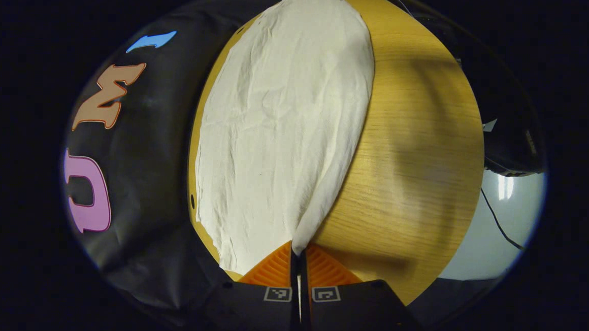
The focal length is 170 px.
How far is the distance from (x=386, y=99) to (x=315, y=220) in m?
0.106

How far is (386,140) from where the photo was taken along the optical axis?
83 millimetres

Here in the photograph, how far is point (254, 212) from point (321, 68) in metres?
0.178

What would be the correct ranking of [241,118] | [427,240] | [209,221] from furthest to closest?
1. [209,221]
2. [241,118]
3. [427,240]

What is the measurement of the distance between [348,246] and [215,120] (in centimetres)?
31.9

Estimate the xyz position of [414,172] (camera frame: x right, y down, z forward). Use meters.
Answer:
(0.065, 0.003, 0.070)

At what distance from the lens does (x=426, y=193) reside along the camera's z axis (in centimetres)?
6.4

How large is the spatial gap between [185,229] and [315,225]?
67.1 centimetres

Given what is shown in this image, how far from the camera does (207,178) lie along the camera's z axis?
0.945 feet

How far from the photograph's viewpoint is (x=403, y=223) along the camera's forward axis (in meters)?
0.072

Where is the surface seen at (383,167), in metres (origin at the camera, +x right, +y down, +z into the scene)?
(0.051, 0.001, 0.084)

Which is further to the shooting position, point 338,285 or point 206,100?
point 206,100

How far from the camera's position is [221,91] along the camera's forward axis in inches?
11.64

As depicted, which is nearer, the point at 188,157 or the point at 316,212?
the point at 316,212

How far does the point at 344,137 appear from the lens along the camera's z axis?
0.327 ft

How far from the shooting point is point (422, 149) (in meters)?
0.067

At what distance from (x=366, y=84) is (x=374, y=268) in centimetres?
14.2

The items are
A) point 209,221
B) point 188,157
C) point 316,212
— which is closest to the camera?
point 316,212

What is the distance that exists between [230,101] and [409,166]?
0.266 metres

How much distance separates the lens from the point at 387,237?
0.254 ft

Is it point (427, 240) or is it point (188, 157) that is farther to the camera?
point (188, 157)

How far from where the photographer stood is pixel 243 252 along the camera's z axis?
19.0cm

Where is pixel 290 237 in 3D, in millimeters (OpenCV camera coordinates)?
(-4, 72, 131)
